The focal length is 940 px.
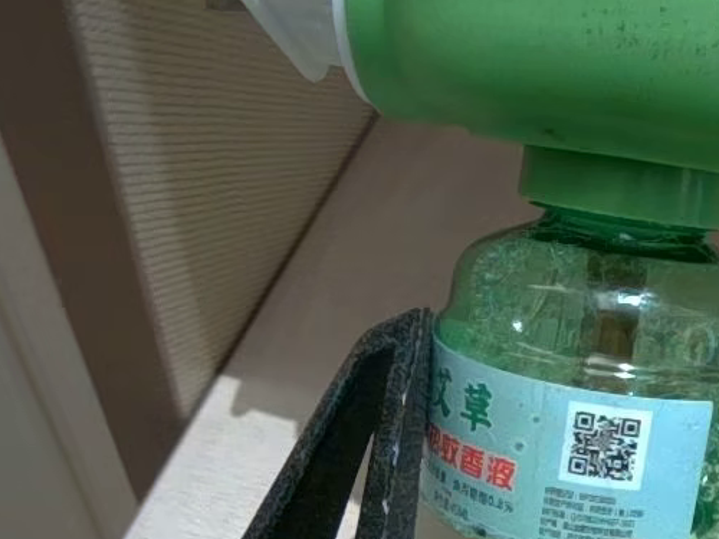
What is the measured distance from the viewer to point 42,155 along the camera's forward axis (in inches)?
5.87

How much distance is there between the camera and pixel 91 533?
71.4 cm

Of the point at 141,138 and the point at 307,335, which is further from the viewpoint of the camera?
the point at 307,335

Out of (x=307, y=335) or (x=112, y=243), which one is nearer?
(x=112, y=243)

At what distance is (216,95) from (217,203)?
0.79 inches

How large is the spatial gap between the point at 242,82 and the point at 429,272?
0.062 m

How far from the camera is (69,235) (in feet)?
0.522

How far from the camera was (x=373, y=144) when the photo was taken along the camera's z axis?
252 mm

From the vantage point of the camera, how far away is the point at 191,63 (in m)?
0.162

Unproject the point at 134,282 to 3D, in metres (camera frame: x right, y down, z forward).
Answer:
(-0.036, 0.003, 0.164)

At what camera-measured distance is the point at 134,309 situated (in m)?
0.169

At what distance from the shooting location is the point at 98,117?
142 mm

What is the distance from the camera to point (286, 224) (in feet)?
0.716

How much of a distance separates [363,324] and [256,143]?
4.4 cm

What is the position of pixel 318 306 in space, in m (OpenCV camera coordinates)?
(-0.008, 0.009, 0.211)

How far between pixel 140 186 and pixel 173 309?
2.8 centimetres

